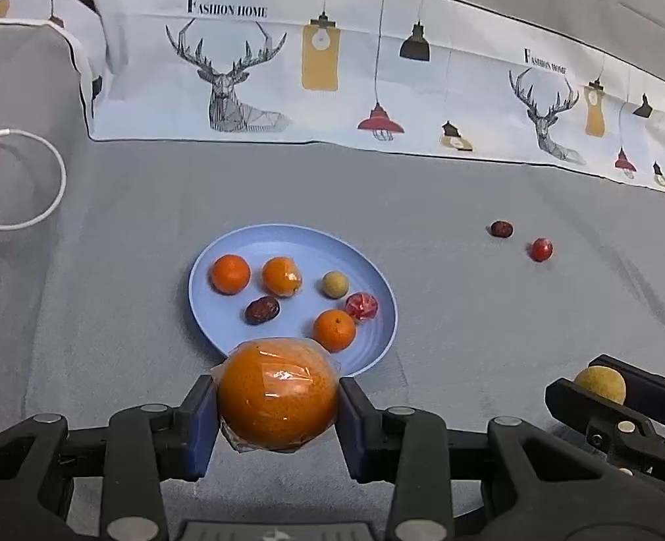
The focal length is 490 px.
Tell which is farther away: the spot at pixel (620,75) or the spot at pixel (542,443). spot at pixel (620,75)
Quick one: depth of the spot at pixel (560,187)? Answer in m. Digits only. 0.783
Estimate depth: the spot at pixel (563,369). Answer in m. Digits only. 0.489
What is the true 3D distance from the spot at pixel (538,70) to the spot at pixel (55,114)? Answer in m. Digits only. 0.823
